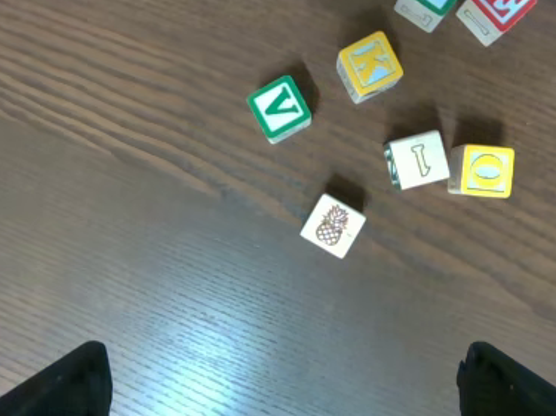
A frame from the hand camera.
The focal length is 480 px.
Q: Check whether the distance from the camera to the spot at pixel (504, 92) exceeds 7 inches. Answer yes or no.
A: Yes
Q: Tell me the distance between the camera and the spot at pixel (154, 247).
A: 13 inches
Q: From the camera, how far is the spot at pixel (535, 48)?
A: 12 inches
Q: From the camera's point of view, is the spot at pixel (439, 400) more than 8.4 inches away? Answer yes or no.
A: Yes
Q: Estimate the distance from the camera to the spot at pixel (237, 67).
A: 13 inches
